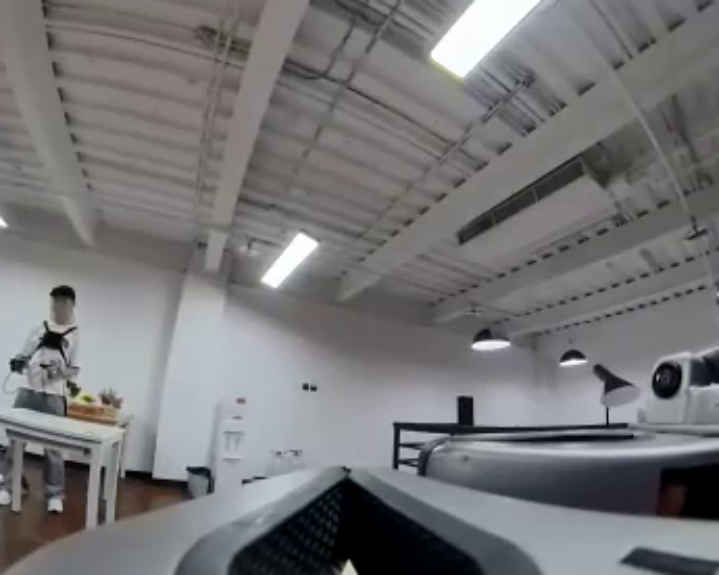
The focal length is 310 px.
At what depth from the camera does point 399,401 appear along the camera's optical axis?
440.0 centimetres

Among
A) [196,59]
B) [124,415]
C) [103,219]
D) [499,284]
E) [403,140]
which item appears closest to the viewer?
[196,59]

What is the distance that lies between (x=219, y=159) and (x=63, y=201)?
5.291ft

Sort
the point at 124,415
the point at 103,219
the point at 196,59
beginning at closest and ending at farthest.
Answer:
the point at 196,59, the point at 124,415, the point at 103,219

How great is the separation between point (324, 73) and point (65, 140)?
2092 millimetres

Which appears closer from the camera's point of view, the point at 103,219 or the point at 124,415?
the point at 124,415

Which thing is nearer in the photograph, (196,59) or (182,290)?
(196,59)

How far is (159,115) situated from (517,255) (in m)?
3.818

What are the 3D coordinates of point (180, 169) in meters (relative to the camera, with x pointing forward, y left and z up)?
(2.379, 1.515, 1.037)

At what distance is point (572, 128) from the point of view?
1697 millimetres

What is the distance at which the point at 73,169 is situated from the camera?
2.056m

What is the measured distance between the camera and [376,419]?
13.534 ft

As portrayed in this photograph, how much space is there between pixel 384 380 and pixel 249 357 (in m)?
1.951

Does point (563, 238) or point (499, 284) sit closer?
point (563, 238)

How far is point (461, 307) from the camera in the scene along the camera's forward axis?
4.621 meters

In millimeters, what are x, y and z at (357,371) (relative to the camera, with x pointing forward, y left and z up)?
(4208, 19, -1160)

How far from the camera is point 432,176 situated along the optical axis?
2502 millimetres

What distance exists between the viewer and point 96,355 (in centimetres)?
268.8

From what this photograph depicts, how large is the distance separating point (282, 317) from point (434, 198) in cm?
232.9

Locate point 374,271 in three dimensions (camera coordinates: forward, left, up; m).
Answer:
(3.633, -0.171, 0.183)

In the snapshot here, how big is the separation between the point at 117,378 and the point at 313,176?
115.31 inches

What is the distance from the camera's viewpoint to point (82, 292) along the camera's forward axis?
9.051ft

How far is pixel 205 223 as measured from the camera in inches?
102.62
